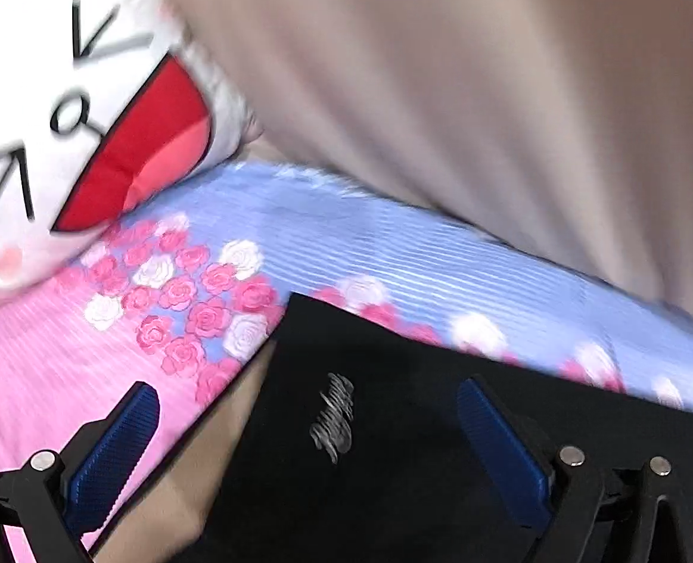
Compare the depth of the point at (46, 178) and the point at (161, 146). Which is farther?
the point at (161, 146)
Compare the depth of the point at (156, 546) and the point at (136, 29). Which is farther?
the point at (136, 29)
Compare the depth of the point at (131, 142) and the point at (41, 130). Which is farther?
the point at (131, 142)
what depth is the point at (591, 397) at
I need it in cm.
20.2 cm
